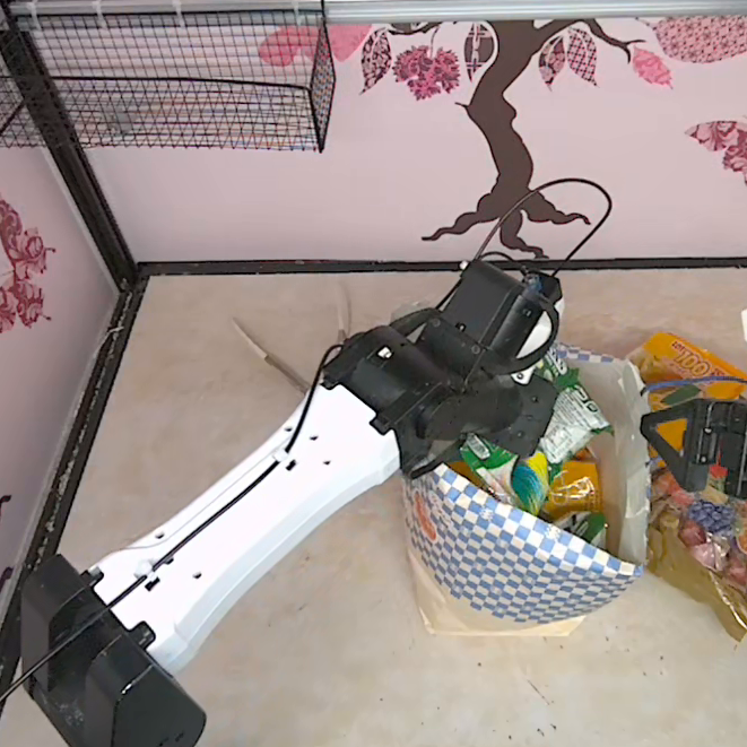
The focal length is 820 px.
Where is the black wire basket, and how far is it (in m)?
(128, 84), 1.241 m
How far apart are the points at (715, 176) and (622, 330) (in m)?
0.26
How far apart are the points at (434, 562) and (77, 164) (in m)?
0.72
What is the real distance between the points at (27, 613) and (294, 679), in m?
0.48
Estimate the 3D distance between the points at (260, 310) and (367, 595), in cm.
47.0
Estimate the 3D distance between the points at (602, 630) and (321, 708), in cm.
30.8
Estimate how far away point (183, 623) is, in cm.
43.7
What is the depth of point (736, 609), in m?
0.84
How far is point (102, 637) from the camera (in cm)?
48.5
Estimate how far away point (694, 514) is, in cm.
90.3
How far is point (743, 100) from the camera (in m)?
1.08
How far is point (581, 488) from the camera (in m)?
0.93
